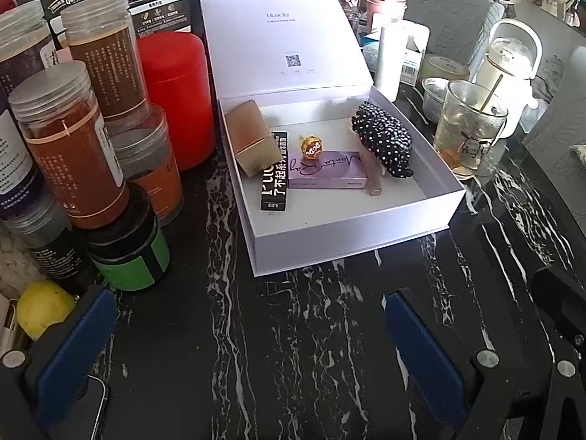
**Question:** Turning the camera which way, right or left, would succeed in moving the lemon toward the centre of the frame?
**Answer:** left

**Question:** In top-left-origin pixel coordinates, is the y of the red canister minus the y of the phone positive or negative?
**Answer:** negative

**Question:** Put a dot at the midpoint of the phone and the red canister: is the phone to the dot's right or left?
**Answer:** left

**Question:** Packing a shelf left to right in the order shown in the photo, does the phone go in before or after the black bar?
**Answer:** before

